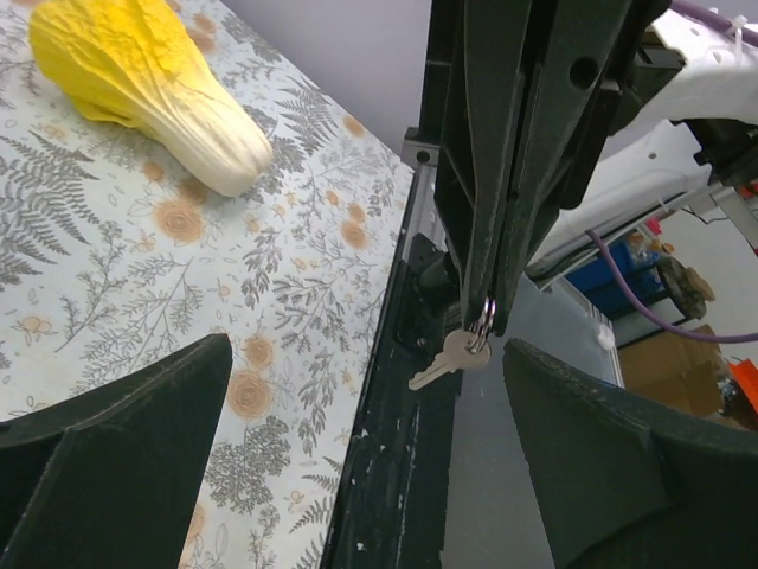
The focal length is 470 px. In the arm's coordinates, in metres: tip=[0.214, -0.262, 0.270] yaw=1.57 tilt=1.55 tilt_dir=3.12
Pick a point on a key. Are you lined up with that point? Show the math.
Key: pixel (456, 358)
Spot straight below the gripper: (133, 501)
Gap right in the picture ~ 0.022 m
Gap up in the picture ~ -0.005 m, after correcting for the viewing angle (in raw pixels, the point is above the landing spot)
Picture right, in the arm's axes = (cos(yaw), sin(yaw)) = (cos(1.57), sin(1.57)) = (0.001, 1.000)
Picture up, in the arm's axes = (-sin(yaw), cos(yaw)) = (-1.000, 0.001)
Move = gap right * picture right + gap up * picture up = 0.022 * (0.001, 1.000) + (-0.005) * (-1.000, 0.001) = (0.005, 0.022) m
New position = tip + move = (0.214, -0.262) + (0.005, 0.022) = (0.219, -0.240) m
Length of the move = sqrt(0.005**2 + 0.022**2) = 0.023 m
Lined up (within 0.02 m)? 0.023 >= 0.02, so no
